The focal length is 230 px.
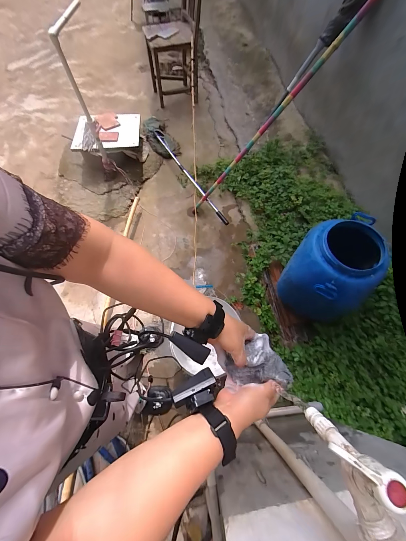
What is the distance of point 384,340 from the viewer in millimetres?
1157

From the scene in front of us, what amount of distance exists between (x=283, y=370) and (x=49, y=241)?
39.9 centimetres

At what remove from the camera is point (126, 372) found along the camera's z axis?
1146 millimetres

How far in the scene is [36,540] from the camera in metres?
0.185

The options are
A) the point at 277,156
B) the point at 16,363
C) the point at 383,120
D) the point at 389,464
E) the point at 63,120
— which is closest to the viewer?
the point at 16,363

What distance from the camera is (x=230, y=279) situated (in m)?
1.463

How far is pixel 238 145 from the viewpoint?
1.964 metres

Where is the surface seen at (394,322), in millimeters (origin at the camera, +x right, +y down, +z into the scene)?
(992, 270, 1168)

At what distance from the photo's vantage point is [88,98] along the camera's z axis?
2.165 m

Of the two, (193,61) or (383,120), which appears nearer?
(383,120)

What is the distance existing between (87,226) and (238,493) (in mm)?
488

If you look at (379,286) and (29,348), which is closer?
(29,348)

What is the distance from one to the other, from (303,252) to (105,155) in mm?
1459

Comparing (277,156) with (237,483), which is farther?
(277,156)

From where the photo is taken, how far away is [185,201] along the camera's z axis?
165.7 centimetres

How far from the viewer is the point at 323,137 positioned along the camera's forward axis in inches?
63.70

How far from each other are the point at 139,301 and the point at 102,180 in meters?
1.638

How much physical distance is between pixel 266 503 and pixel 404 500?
271 mm

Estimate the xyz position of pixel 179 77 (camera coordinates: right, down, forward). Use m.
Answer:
(-0.239, -1.937, 2.264)

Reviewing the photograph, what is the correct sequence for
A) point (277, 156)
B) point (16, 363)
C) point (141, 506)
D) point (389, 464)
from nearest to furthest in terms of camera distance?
point (16, 363) < point (141, 506) < point (389, 464) < point (277, 156)

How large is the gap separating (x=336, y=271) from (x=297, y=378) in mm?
586

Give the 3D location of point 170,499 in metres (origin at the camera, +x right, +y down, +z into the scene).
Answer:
(-0.034, 0.241, 0.237)

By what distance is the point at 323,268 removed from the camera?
90.6 centimetres
